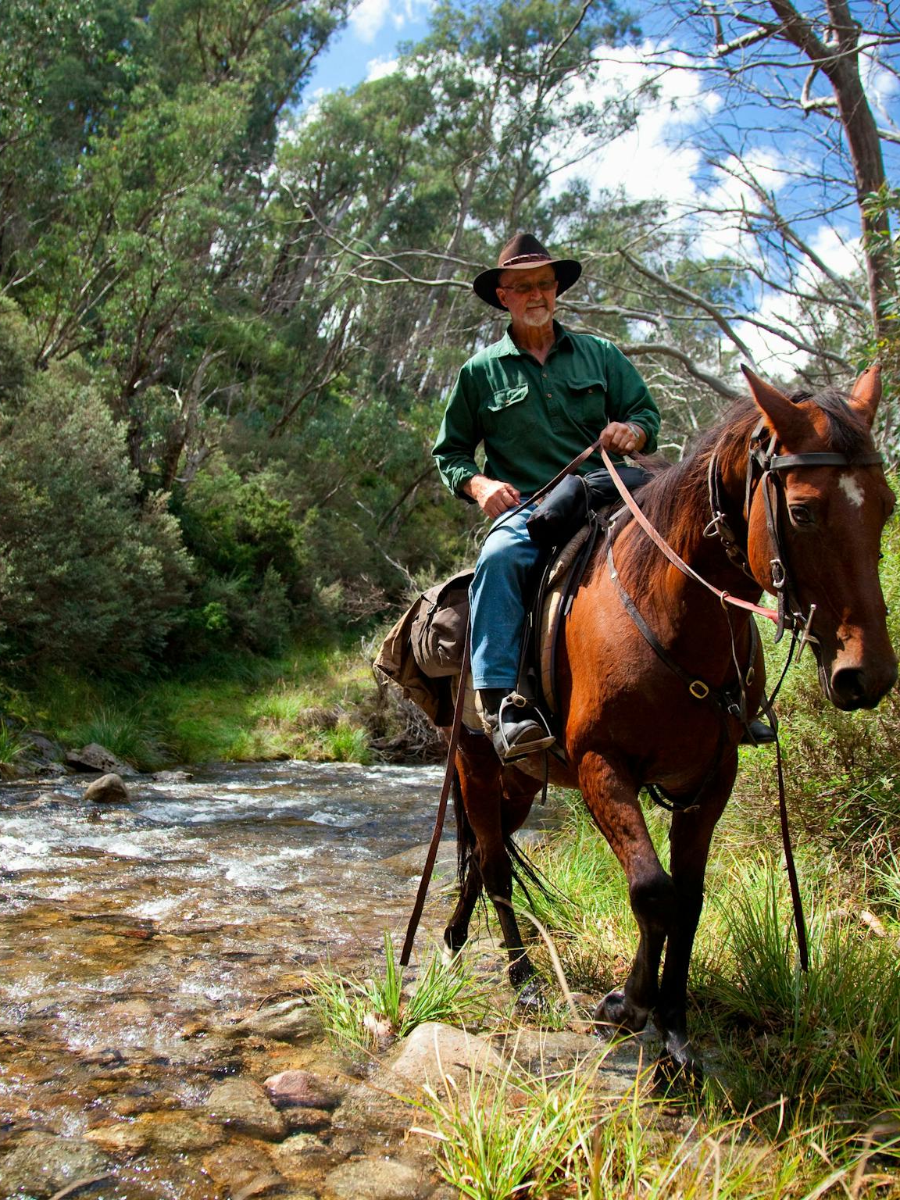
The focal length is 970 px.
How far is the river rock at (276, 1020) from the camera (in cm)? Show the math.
Endpoints: (239, 1028), (317, 1012)
Real span: about 32.7 cm
Apparent span = sqrt((317 - 239)^2 + (1028 - 1012)^2) = 80 px
Distance = focal length * real span / apparent span = 970 * 32.7 / 80 = 396.5 cm
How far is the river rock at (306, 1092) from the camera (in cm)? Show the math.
Endpoints: (264, 1088), (340, 1091)
Real span: about 26.3 cm
Apparent span = sqrt((340 - 264)^2 + (1091 - 1088)^2) = 76 px
Distance = focal length * real span / apparent span = 970 * 26.3 / 76 = 335.7 cm
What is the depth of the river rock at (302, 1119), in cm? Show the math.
Endpoints: (282, 1120), (330, 1118)
Real span: about 15.8 cm
Apparent span = sqrt((330 - 282)^2 + (1120 - 1118)^2) = 48 px
Distance = focal length * real span / apparent span = 970 * 15.8 / 48 = 319.3 cm
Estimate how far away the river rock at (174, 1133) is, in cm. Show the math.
Endpoints: (135, 1126), (222, 1127)
Real span: about 27.1 cm
Apparent span = sqrt((222 - 135)^2 + (1127 - 1126)^2) = 87 px
Distance = focal length * real span / apparent span = 970 * 27.1 / 87 = 302.1 cm
